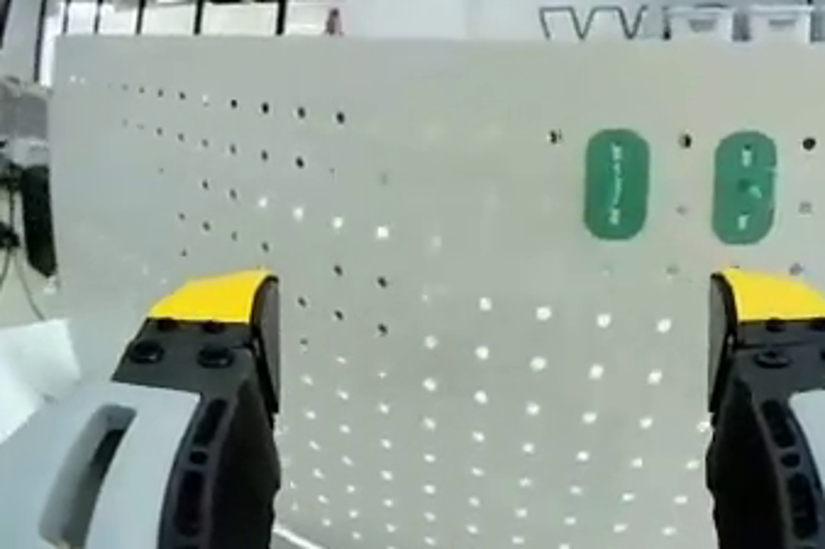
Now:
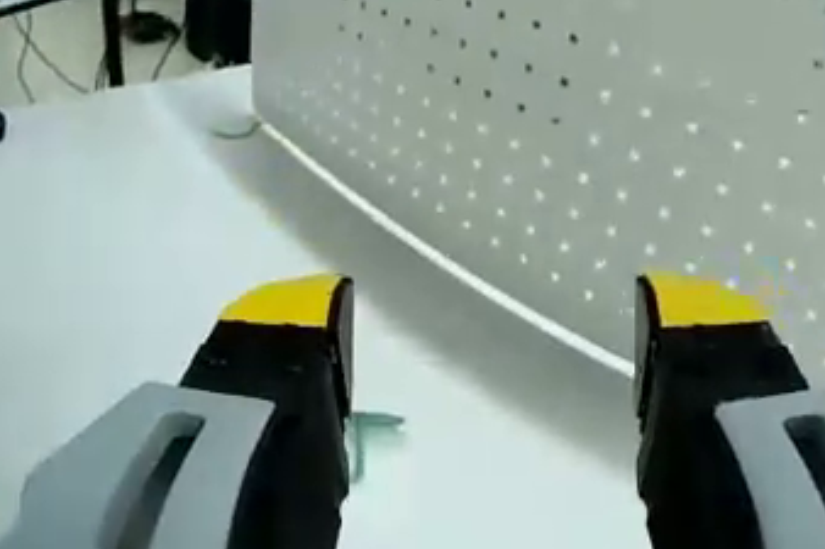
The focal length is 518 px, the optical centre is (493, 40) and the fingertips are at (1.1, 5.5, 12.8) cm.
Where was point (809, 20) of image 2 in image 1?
[576, 336]
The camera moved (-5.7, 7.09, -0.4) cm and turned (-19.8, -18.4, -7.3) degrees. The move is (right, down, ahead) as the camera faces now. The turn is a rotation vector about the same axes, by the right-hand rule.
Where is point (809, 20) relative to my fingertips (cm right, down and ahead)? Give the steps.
Same point in image 1: (576, 336)
Lens distortion: too large to triangulate
Estimated depth ≈ 20.4 cm
Right of the camera ≈ 14.4 cm
Down from the camera ≈ -0.9 cm
From the fingertips = (right, down, depth) - fingertips = (14.4, -0.9, 20.4) - (1.1, 5.5, 12.8) = (13.3, -6.4, 7.6) cm
Between the fingers? no
